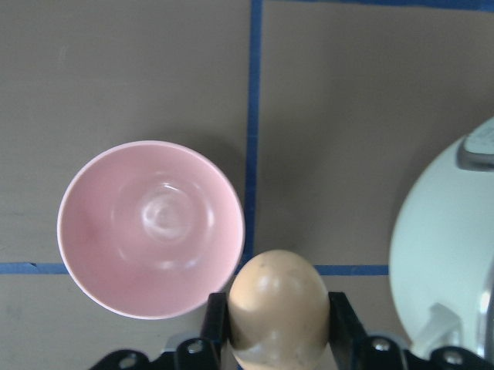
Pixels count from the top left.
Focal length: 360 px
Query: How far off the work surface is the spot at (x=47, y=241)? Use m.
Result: Approximately 0.000 metres.
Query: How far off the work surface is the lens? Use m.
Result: Approximately 0.305 metres.
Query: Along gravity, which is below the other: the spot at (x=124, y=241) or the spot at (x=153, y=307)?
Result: The spot at (x=124, y=241).
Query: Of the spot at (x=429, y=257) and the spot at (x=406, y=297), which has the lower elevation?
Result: The spot at (x=406, y=297).
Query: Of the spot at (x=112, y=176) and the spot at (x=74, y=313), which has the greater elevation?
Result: The spot at (x=112, y=176).
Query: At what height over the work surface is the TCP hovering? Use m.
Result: Approximately 0.155 metres.
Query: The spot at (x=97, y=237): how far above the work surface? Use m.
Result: Approximately 0.031 metres.
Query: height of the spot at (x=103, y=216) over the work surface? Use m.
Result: Approximately 0.026 metres.
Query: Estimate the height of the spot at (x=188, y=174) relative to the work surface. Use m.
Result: Approximately 0.024 metres.
